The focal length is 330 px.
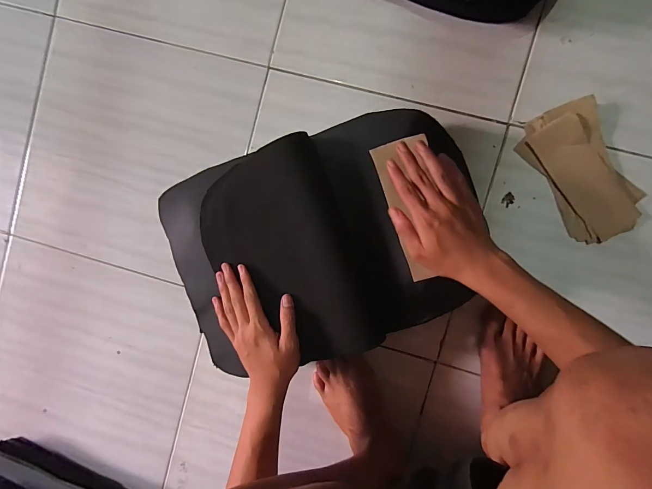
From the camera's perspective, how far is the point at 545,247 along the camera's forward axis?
525 millimetres

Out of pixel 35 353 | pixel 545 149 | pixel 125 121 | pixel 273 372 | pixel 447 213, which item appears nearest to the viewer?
pixel 447 213

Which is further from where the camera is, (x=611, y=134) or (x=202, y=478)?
(x=202, y=478)

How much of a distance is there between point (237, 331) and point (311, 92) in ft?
1.306

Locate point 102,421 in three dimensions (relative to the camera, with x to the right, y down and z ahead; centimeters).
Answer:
(-41.5, 32.9, 60.6)

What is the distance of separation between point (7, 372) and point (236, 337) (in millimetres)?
546

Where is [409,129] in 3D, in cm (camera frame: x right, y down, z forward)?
(12.5, -17.3, 49.1)

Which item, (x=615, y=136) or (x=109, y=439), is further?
(x=109, y=439)

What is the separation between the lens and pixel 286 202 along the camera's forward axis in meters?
0.443

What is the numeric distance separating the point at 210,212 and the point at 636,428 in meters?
0.451

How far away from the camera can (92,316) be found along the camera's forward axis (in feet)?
1.941

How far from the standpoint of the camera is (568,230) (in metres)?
0.513

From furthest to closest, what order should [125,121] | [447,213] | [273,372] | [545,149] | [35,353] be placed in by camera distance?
1. [35,353]
2. [125,121]
3. [545,149]
4. [273,372]
5. [447,213]

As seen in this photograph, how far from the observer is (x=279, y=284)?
44.5 centimetres

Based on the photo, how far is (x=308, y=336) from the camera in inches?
17.94

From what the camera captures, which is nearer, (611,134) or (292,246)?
(292,246)

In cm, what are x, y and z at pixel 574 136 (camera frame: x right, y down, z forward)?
(37.1, -16.2, 48.9)

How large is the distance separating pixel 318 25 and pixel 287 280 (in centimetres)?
41.9

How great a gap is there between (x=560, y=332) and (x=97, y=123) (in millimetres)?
745

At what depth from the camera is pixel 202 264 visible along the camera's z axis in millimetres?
476

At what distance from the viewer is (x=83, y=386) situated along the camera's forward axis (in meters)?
0.617

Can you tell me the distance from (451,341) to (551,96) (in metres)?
0.418

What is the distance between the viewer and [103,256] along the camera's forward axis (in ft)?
1.883
